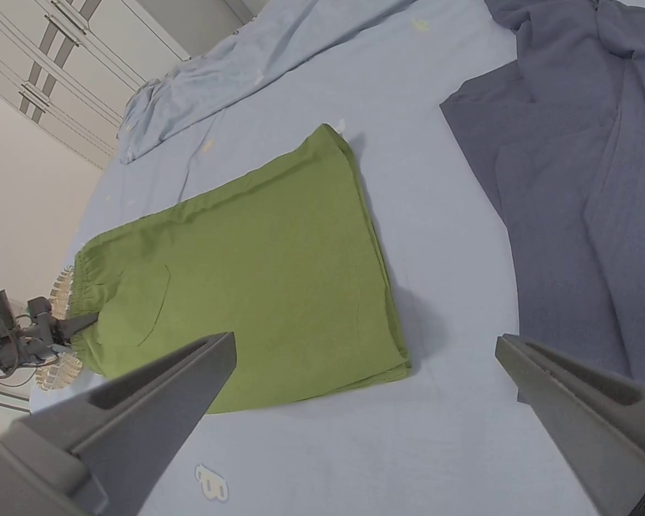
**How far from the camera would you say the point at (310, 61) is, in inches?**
17.3 inches

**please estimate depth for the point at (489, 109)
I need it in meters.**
0.211 meters

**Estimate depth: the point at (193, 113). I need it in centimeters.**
63.0 centimeters

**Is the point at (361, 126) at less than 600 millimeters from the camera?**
Yes

